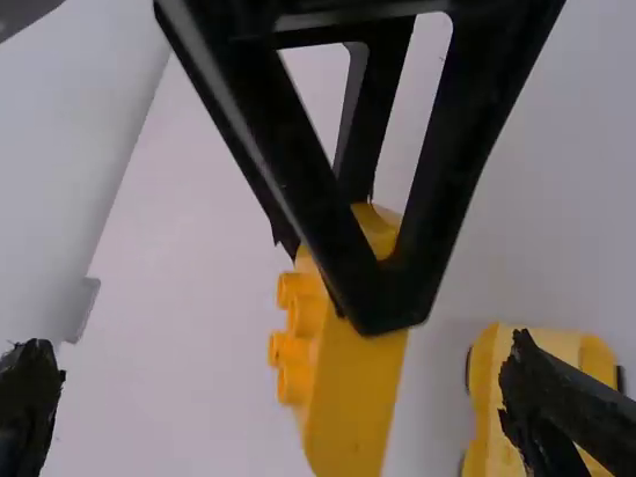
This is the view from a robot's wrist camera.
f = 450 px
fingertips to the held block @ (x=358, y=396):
1.9 cm
